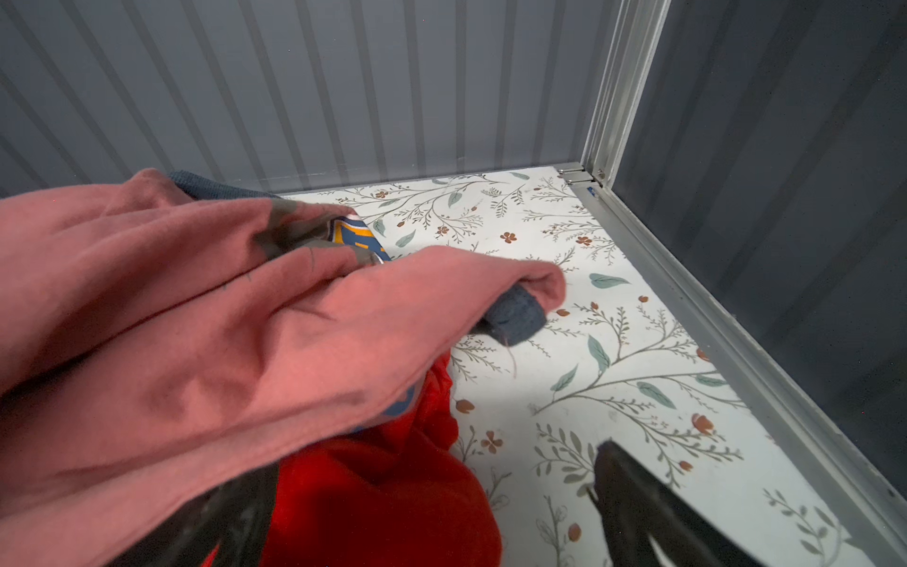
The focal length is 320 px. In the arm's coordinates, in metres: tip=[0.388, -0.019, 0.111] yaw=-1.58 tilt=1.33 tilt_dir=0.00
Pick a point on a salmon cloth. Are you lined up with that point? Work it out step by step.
Salmon cloth: pixel (196, 319)
Going straight down, the gripper lands at: (439, 509)
Error right in the image ≈ -0.083 m
Error up in the image ≈ 0.038 m
Image right, in the arm's axes = (cos(yaw), sin(yaw)) = (cos(-1.58), sin(-1.58)) = (-0.009, -1.000)
Image up, in the arm's axes = (-sin(yaw), cos(yaw)) = (1.000, -0.009)
Move = error right * image right + error up * image up = -0.083 * (-0.009, -1.000) + 0.038 * (1.000, -0.009) = (0.039, 0.083) m
Target = tip + move = (0.388, -0.019) + (0.039, 0.083) = (0.427, 0.064) m
Distance to move = sqrt(0.039^2 + 0.083^2) = 0.092 m
Lined up (within 0.02 m)? 0.092 >= 0.02, so no
